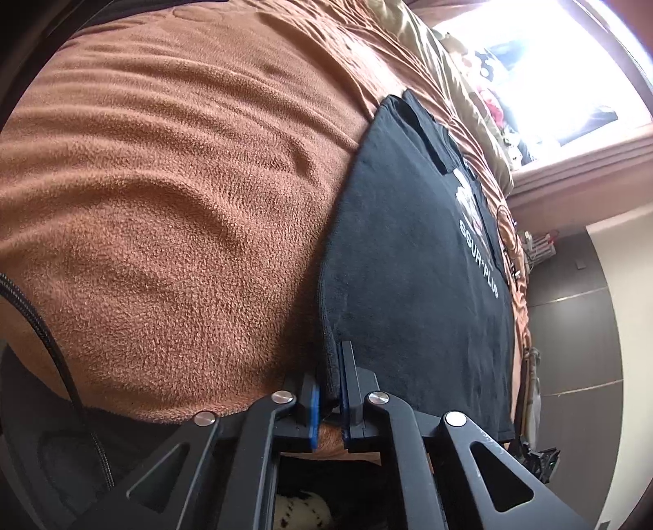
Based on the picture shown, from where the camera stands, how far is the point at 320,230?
143 mm

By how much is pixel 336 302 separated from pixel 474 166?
776 millimetres

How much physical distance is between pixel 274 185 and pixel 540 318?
2.028m

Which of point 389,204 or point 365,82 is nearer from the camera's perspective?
point 389,204

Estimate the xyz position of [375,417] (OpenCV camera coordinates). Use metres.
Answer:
(0.015, 0.042, 0.070)

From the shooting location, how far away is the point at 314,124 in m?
0.168

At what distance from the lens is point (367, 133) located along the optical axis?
21.6 cm

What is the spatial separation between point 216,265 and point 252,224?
0.029 meters

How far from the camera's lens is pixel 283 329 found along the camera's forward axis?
111 mm

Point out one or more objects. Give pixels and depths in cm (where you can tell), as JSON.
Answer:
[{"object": "brown fleece blanket", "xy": [163, 203], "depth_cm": 8.3}, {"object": "black cable", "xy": [41, 326]}, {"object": "thin looped cord", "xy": [506, 228]}, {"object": "black T-shirt", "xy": [416, 253], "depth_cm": 20.4}, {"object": "bright window", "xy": [550, 61]}, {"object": "olive cover", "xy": [435, 60]}]

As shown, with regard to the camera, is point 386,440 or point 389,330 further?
point 389,330

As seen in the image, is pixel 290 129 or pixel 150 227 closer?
pixel 150 227

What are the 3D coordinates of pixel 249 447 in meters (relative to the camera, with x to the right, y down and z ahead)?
(-0.020, 0.042, 0.052)

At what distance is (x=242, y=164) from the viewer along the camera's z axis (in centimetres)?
11.7

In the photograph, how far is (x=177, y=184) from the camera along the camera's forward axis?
3.38 inches

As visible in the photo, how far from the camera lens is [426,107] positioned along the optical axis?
52.1 cm

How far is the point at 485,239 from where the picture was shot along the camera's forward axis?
1.590 ft

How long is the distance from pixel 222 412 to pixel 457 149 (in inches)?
28.99
